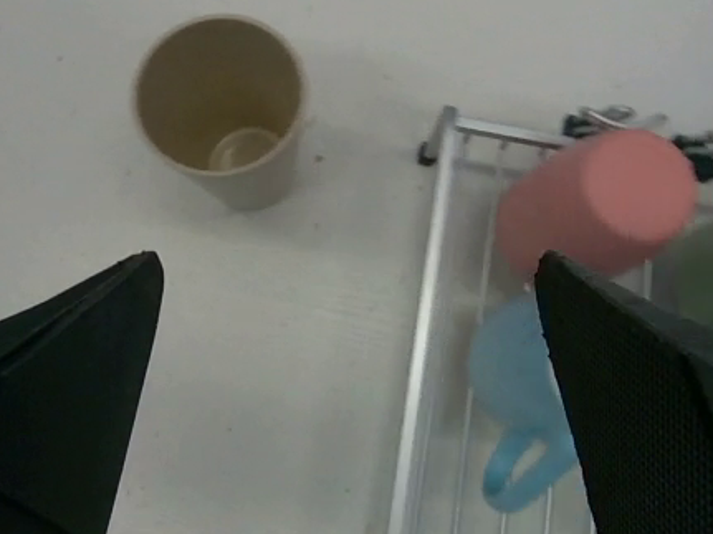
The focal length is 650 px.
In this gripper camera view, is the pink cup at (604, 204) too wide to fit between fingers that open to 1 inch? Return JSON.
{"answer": true}
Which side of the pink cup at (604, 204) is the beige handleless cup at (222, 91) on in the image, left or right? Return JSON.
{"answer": "left"}
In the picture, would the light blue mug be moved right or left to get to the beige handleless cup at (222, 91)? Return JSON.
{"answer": "left"}
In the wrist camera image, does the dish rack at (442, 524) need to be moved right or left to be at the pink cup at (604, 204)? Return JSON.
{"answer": "right"}
